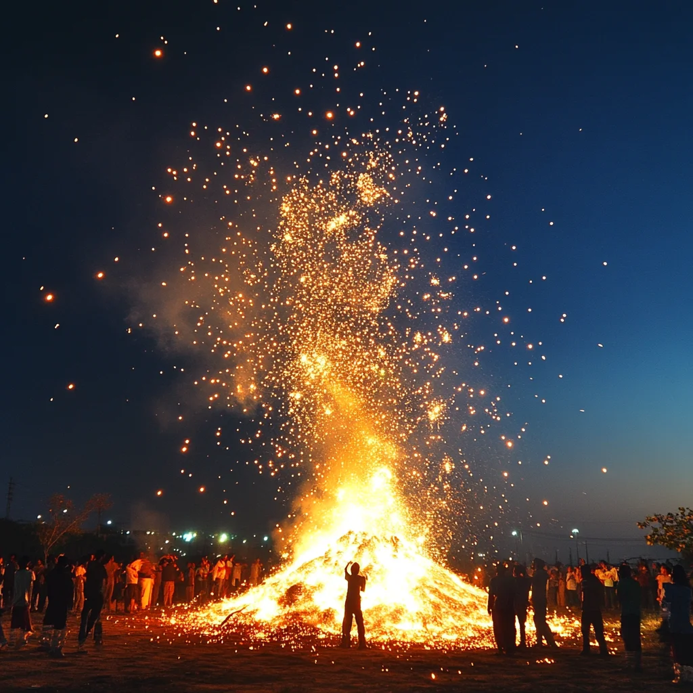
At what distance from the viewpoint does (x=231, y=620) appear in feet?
49.7

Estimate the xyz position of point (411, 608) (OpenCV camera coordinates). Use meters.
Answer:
(1.71, 6.86, 15.71)

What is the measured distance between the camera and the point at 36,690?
7.41 m

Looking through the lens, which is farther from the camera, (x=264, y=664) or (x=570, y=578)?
(x=570, y=578)

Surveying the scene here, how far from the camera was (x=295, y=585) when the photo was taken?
17.2 m

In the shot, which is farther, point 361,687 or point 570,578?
point 570,578

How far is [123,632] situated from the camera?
13547 mm

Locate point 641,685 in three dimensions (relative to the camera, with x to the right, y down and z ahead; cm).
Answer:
(427, 491, 870)

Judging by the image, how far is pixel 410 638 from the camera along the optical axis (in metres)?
13.4

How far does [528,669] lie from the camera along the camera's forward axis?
9.80 meters

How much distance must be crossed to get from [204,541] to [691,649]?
57.5 metres

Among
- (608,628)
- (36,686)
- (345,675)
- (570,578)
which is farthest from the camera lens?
(570,578)

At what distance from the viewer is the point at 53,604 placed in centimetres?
986

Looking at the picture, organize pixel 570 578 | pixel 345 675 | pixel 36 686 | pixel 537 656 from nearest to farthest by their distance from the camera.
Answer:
pixel 36 686
pixel 345 675
pixel 537 656
pixel 570 578

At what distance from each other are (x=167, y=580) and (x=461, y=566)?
1164 inches

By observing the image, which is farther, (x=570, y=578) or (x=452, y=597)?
(x=570, y=578)

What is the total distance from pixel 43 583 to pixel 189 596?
5899 mm

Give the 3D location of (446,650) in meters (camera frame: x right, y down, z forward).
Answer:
(1.97, 6.00, 11.87)

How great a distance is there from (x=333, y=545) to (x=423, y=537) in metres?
7.80

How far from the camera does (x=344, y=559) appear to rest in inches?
740

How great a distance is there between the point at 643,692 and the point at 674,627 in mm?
1028

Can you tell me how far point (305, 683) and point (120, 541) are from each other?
57.1 metres

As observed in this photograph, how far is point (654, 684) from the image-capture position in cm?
876
